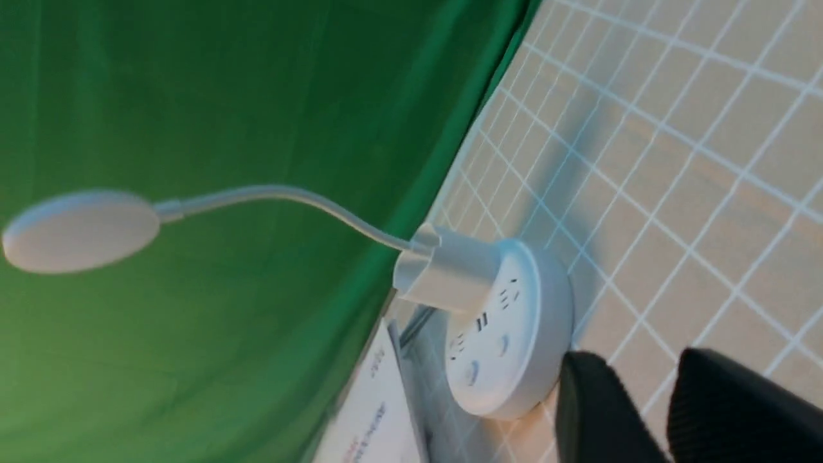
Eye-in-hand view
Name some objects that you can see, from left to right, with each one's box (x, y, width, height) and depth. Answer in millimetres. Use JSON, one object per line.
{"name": "green curtain", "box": [0, 0, 538, 463], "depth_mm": 739}
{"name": "white desk lamp", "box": [3, 185, 570, 234], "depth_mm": 410}
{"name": "white box", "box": [313, 319, 115, 144], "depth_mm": 555}

